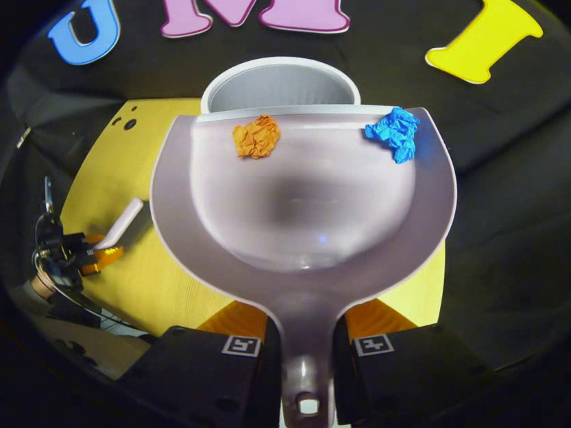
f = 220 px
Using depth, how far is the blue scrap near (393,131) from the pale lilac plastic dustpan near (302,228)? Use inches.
4.3 inches
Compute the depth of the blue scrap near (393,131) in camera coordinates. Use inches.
6.1 inches
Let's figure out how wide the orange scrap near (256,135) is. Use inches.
1.4 inches
